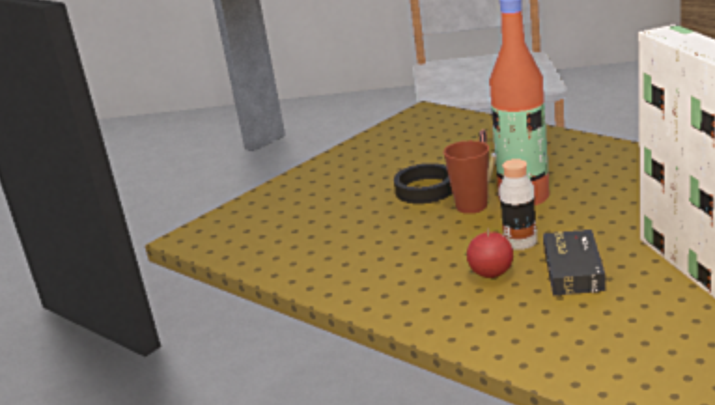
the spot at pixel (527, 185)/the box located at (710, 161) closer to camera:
the box located at (710, 161)
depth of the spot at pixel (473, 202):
49.8 inches
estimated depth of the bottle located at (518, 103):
47.1 inches
